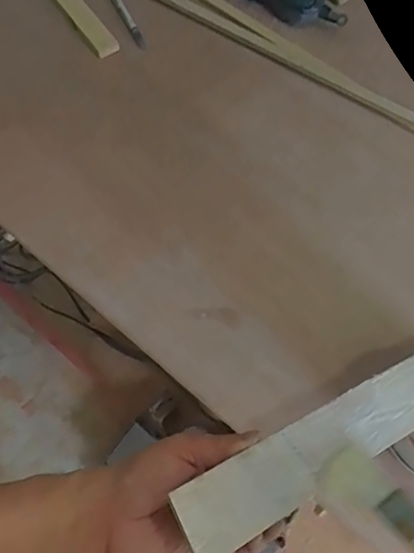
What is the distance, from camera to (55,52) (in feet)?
2.580

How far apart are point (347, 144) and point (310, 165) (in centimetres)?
6.7

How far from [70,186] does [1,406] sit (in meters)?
0.861

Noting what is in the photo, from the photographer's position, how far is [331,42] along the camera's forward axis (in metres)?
0.856

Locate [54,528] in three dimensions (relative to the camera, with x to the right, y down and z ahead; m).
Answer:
(-0.102, 0.168, 0.333)

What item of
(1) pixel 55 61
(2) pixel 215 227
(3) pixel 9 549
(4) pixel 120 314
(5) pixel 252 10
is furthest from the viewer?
(5) pixel 252 10

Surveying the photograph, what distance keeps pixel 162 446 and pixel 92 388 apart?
1.032m

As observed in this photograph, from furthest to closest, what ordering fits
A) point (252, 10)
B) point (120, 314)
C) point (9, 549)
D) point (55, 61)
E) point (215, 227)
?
point (252, 10), point (55, 61), point (215, 227), point (120, 314), point (9, 549)

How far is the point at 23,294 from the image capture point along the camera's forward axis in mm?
1403

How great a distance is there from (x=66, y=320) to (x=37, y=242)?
0.774 m

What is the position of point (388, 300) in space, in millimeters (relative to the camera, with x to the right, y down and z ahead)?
(301, 39, 830)

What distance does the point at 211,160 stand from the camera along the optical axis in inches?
28.47

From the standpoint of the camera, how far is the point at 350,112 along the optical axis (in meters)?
0.761

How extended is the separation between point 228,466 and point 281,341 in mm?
294

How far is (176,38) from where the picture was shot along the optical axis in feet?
2.724

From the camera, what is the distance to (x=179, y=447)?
36.5 centimetres

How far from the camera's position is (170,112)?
0.762m

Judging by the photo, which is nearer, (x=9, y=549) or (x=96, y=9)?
(x=9, y=549)

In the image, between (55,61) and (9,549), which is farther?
(55,61)

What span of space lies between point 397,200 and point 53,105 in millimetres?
550

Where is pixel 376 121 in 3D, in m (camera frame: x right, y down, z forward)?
(0.257, -0.234, 0.756)

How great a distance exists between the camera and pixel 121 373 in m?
1.342
